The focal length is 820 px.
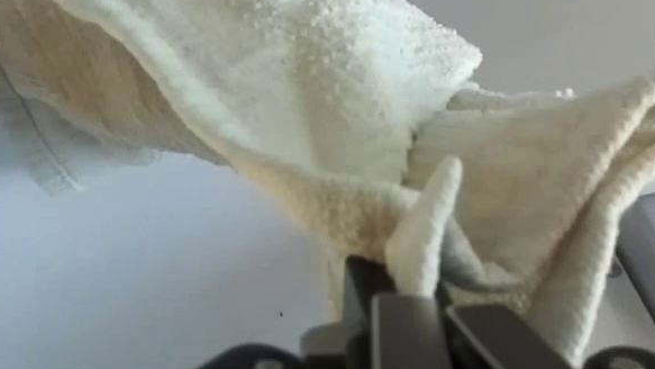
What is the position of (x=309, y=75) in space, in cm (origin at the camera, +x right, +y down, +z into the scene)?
(-0.4, -2.2, 17.1)

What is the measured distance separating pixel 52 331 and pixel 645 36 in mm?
373

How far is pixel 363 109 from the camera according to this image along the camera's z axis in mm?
171

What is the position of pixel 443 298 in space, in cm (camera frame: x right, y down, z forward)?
(2.1, 2.1, 15.2)

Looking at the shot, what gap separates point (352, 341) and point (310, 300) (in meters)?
0.384

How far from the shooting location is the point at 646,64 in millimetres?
453

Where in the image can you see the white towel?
[282, 45]

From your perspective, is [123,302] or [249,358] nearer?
[249,358]

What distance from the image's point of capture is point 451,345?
0.451 ft

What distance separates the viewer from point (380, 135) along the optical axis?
17.1cm

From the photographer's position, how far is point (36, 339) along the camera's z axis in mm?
482

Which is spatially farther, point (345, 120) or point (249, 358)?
point (345, 120)

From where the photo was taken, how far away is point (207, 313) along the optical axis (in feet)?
1.633

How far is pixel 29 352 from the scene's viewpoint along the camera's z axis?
0.492 meters

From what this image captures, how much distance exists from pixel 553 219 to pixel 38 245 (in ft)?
1.046

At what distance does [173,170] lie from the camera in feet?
1.289

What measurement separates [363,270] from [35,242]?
29.4 cm

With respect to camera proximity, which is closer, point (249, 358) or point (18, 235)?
point (249, 358)
